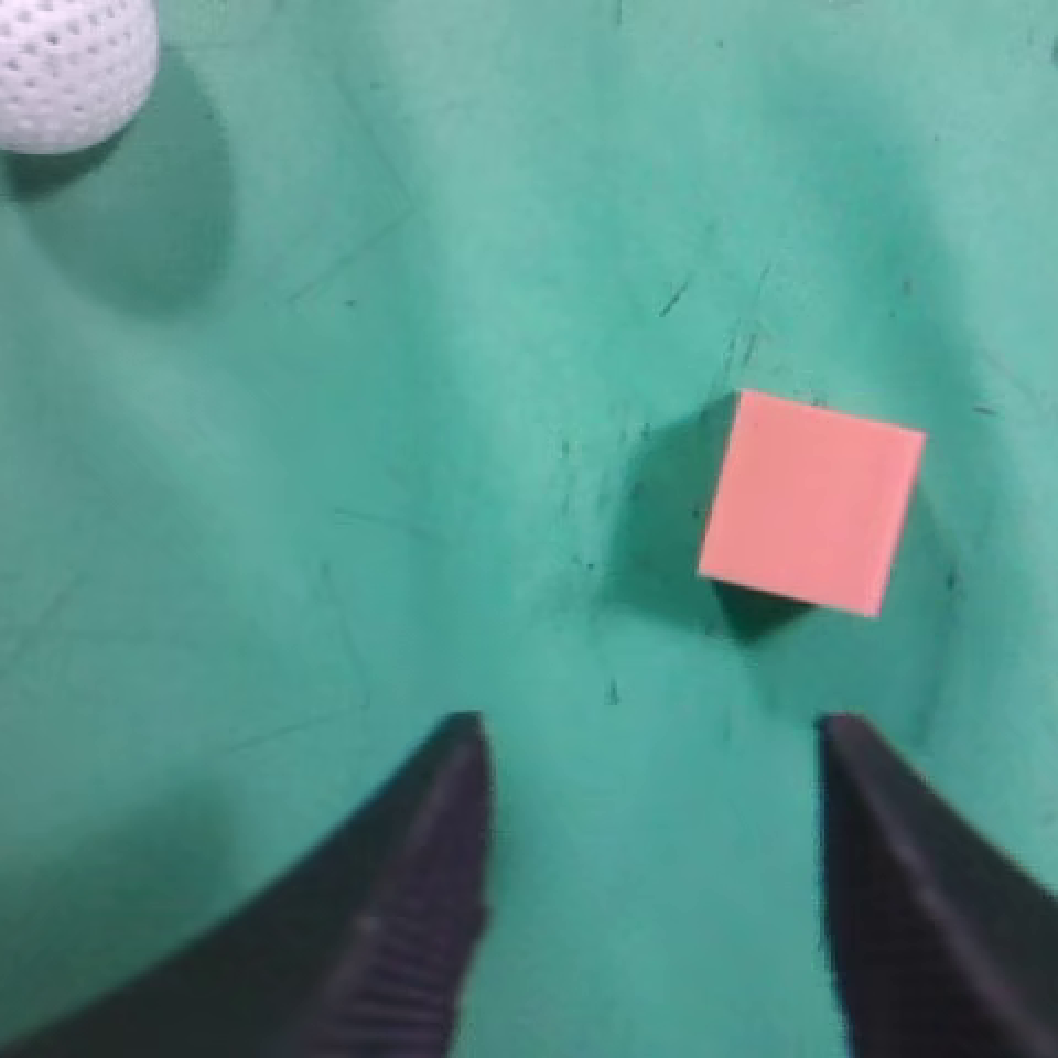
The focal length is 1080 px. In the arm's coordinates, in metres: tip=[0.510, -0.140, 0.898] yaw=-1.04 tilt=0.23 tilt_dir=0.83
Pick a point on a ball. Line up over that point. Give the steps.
Ball: at (47, 67)
Going straight down, the gripper lands at: (668, 536)
Gap right in the image ≈ -0.096 m
Gap up in the image ≈ 0.078 m
Image right, in the arm's axes = (cos(yaw), sin(yaw)) = (cos(-1.04), sin(-1.04)) = (0.506, -0.862)
Image up, in the arm's axes = (-sin(yaw), cos(yaw)) = (0.862, 0.506)
Move = gap right · image right + gap up · image up = -0.096 · (0.506, -0.862) + 0.078 · (0.862, 0.506) = (0.019, 0.122) m
Target = tip + move = (0.510, -0.140) + (0.019, 0.122) = (0.529, -0.018) m
Distance to move = √(0.019² + 0.122²) = 0.123 m
Lined up before moving (within 0.02 m)? 0.123 ≥ 0.02, so no
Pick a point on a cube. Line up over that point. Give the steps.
Cube: at (812, 499)
Going straight down, the gripper lands at: (668, 536)
Gap right in the image ≈ 0.023 m
Gap up in the image ≈ 0.013 m
Image right, in the arm's axes = (cos(yaw), sin(yaw)) = (cos(-1.04), sin(-1.04)) = (0.506, -0.862)
Image up, in the arm's axes = (-sin(yaw), cos(yaw)) = (0.862, 0.506)
Move = gap right · image right + gap up · image up = 0.023 · (0.506, -0.862) + 0.013 · (0.862, 0.506) = (0.023, -0.013) m
Target = tip + move = (0.510, -0.140) + (0.023, -0.013) = (0.533, -0.153) m
Distance to move = √(0.023² + (-0.013)²) = 0.026 m
Lined up before moving (within 0.02 m)? 0.026 ≥ 0.02, so no
